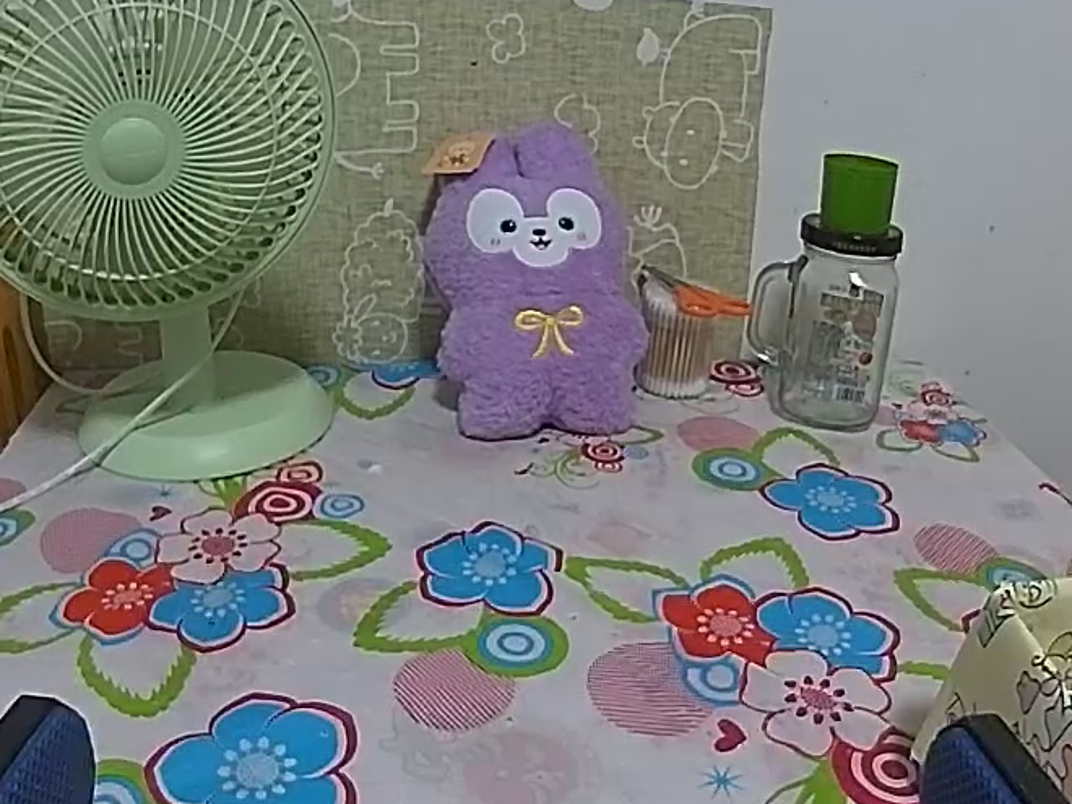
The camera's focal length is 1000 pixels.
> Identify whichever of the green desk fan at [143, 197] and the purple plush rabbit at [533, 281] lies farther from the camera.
The purple plush rabbit
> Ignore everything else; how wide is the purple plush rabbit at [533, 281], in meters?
Around 0.128 m
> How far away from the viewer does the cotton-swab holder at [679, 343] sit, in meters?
Around 0.706 m
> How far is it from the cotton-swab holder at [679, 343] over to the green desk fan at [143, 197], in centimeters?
Around 38.8 cm
